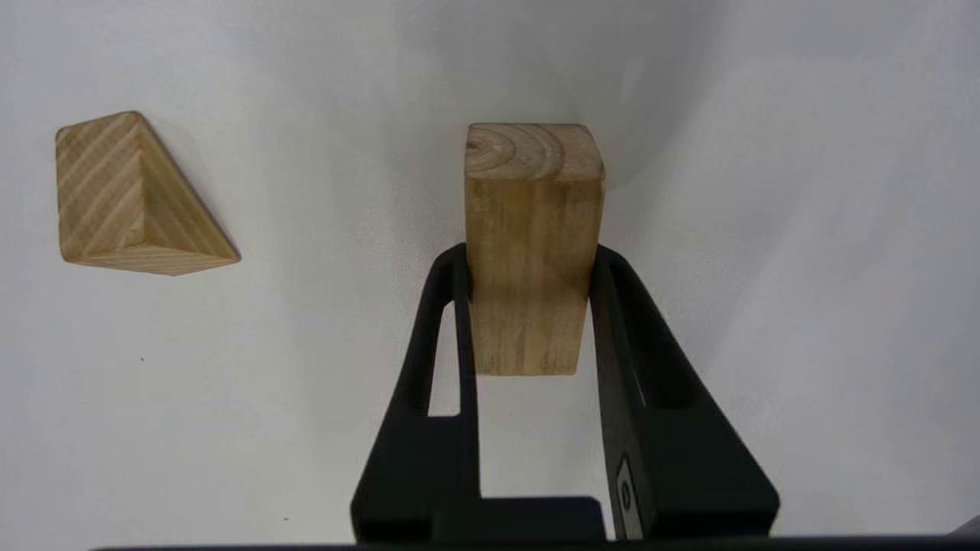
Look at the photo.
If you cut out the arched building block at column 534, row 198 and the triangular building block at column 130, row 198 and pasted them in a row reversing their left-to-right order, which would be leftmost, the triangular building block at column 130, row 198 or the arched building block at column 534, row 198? The arched building block.
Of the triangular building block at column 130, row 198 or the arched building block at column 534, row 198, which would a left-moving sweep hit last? The triangular building block.
